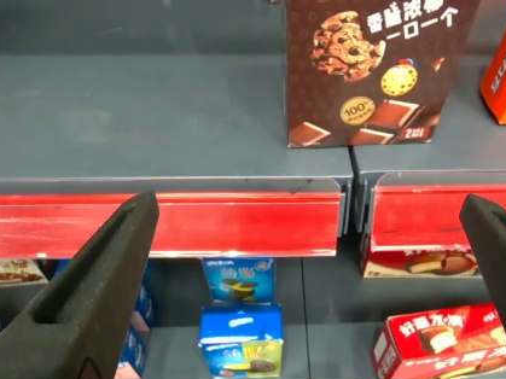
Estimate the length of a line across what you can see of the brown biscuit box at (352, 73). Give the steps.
Real size: about 8.3 cm
Edges: (286, 73), (454, 73)
Size in the image = 454 - 286 = 168 px
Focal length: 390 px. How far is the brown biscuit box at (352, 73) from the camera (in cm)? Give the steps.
Distance from the camera = focal length * real size / size in the image = 390 * 8.3 / 168 = 19.3 cm
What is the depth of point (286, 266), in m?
0.60
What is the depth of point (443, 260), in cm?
56.5
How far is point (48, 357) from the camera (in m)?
0.07
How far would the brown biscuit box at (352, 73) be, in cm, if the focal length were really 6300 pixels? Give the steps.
Distance from the camera = focal length * real size / size in the image = 6300 * 8.3 / 168 = 311.3 cm
